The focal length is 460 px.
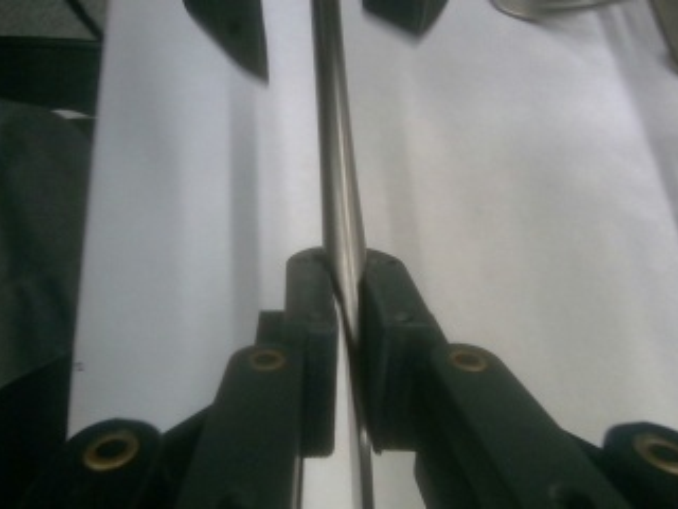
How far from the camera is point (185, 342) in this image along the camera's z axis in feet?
0.482

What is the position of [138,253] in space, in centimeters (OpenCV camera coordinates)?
(-6.9, 0.0, 15.4)

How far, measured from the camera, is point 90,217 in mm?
155

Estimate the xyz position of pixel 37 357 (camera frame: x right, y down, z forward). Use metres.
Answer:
(-0.122, 0.042, 0.176)

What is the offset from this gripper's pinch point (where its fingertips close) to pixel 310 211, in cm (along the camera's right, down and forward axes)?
(-1.0, -2.2, 5.6)

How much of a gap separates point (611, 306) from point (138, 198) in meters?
0.175

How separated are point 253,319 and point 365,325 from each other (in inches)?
3.01

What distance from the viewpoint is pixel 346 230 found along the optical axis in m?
0.092

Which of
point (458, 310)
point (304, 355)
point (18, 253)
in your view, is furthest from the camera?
point (18, 253)

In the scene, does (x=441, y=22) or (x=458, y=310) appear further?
(x=441, y=22)

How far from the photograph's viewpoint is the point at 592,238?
183 mm

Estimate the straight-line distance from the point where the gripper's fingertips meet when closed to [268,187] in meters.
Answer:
0.069

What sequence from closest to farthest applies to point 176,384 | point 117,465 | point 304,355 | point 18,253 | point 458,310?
point 117,465, point 304,355, point 176,384, point 458,310, point 18,253

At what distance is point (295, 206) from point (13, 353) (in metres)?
0.128

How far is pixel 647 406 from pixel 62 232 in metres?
0.242

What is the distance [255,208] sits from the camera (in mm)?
165

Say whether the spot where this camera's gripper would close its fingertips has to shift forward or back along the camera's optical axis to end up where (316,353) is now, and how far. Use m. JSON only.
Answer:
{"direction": "back", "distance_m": 0.038}

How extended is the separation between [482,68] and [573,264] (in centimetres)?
9.0

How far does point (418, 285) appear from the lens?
16.6cm

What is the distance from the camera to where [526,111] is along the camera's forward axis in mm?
198

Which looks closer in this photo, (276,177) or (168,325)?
(168,325)

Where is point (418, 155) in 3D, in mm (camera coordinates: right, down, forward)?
(31, -38, 183)

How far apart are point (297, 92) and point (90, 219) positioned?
0.305ft

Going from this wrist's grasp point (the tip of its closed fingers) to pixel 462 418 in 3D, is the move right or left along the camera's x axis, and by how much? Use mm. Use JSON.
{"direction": "right", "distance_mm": 16}

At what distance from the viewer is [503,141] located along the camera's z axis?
0.191 metres

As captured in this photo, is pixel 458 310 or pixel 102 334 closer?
pixel 102 334

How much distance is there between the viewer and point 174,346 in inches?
5.75
